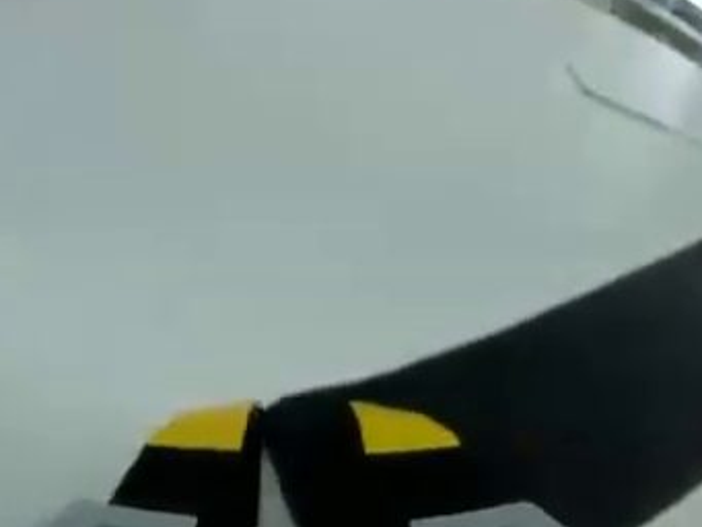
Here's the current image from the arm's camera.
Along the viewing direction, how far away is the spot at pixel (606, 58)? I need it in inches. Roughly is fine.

Approximately 19 inches.

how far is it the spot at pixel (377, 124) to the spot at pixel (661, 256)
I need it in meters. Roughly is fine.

~0.20 meters

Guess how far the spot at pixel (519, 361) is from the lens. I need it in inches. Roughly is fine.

6 inches, roughly.

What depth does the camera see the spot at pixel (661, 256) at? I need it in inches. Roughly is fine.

9 inches or so.

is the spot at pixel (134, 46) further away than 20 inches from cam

no

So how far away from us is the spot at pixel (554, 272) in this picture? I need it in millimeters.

Roughly 199 millimeters.

